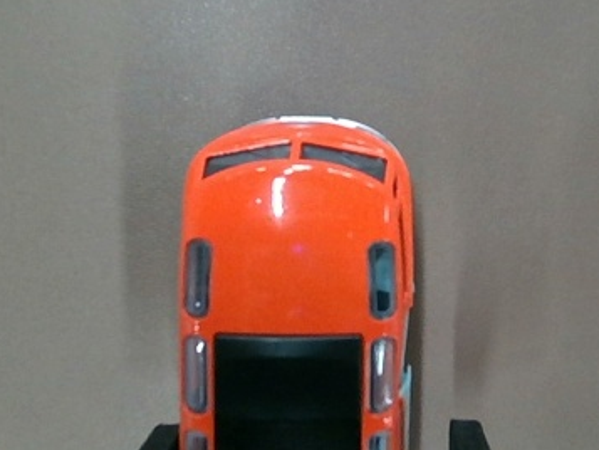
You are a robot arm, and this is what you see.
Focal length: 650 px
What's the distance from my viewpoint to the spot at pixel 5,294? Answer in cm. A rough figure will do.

17 centimeters.

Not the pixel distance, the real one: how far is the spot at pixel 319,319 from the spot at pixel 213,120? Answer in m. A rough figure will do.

0.07 meters.

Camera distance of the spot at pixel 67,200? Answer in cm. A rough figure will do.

17 centimeters.

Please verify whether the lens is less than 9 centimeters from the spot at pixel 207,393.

Nope.

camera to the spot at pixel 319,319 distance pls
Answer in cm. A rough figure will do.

13 centimeters.

